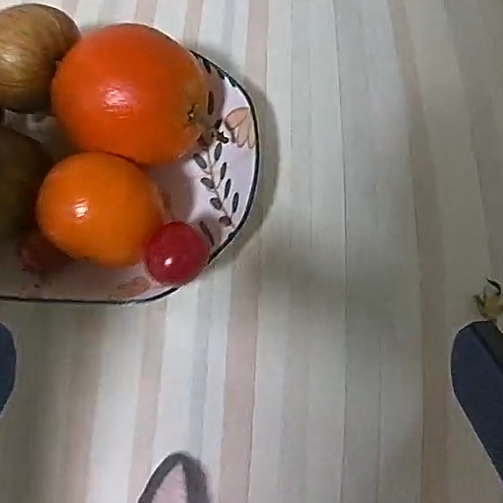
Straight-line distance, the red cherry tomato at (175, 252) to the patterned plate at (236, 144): 3 inches.
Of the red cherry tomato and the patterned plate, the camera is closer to the red cherry tomato.
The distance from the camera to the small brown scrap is 10 inches.
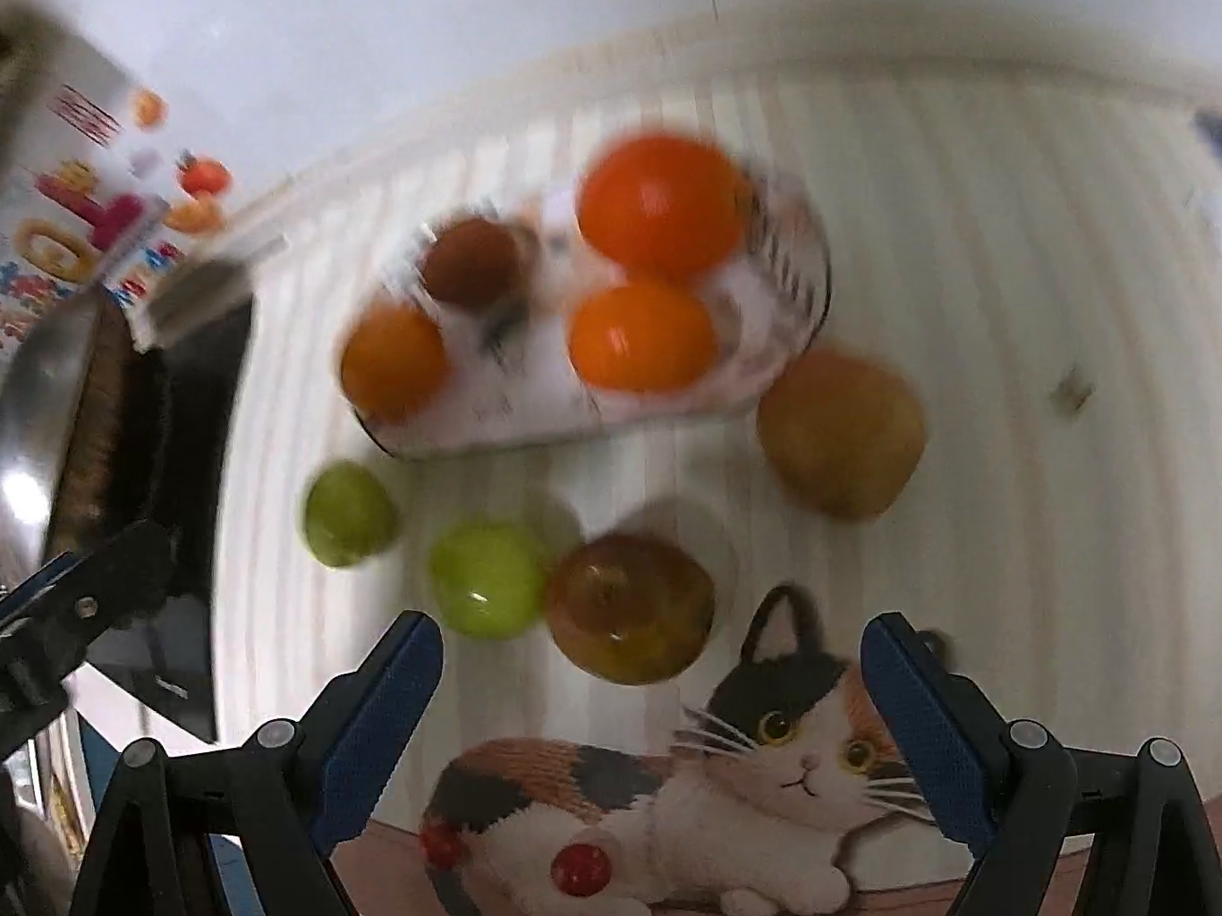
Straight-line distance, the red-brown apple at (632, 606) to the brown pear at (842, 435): 4 inches.
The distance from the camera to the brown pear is 7 inches.
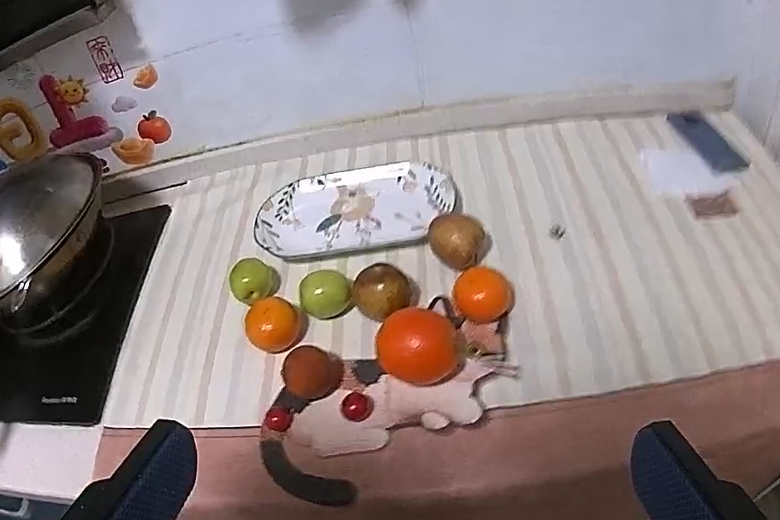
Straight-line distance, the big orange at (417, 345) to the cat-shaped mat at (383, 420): 3 inches.
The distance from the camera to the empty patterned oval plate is 28 inches.
